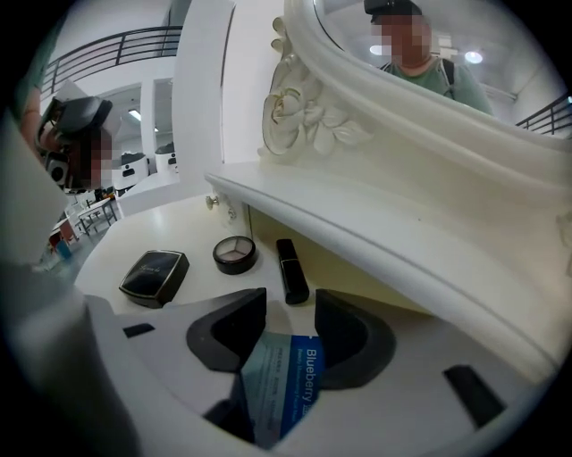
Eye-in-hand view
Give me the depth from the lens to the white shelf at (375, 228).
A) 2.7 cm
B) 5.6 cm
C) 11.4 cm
B) 5.6 cm
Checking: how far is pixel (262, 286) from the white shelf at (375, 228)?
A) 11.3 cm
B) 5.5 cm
A) 11.3 cm
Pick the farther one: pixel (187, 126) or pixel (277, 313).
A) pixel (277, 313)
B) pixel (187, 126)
B) pixel (187, 126)
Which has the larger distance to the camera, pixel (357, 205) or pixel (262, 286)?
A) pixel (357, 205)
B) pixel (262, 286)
B) pixel (262, 286)
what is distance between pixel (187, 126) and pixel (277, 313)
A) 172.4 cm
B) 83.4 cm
B) 83.4 cm
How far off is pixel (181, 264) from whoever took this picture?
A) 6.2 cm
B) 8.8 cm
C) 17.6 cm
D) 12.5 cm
D) 12.5 cm
